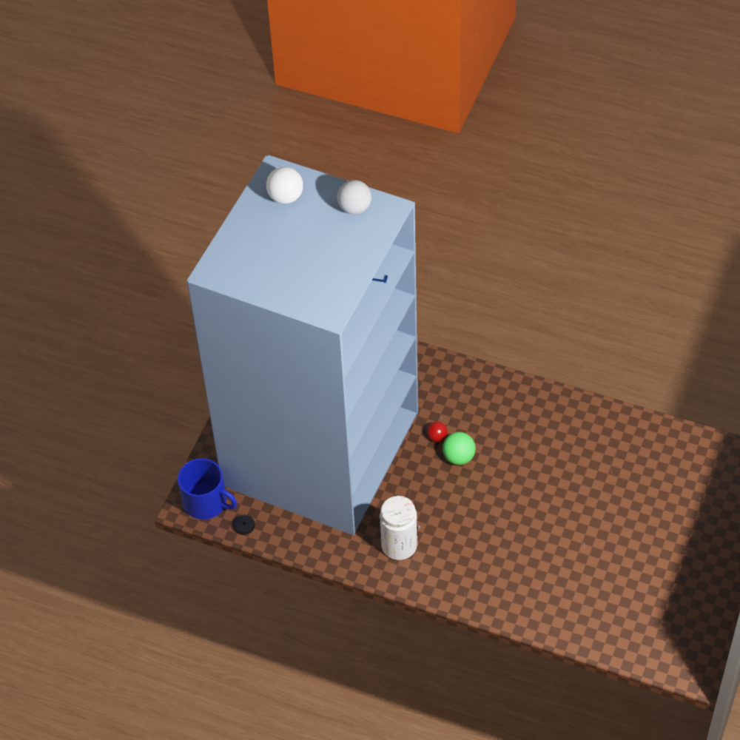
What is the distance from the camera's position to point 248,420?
3.762 metres

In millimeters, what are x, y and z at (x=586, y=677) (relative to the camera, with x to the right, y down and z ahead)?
(505, 718, 4538)

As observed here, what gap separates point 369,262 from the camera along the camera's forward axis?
3.481m

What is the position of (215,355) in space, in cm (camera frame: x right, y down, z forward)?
(-28.8, -2.7, 362.3)

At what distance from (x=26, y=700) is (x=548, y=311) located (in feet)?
5.568

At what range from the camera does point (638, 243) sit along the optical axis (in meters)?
5.291

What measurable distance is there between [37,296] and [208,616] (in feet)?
3.631

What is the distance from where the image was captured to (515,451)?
159.48 inches

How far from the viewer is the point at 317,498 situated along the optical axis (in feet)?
12.755

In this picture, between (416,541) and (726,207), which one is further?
(726,207)

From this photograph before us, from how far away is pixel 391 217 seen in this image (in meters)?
3.540

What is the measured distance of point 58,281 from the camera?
5.272 meters

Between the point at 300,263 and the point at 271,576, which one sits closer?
the point at 300,263

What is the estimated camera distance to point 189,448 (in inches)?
194.65

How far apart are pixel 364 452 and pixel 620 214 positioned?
1726 mm

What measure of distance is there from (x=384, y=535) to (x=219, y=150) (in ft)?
6.516

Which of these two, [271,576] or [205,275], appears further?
[271,576]

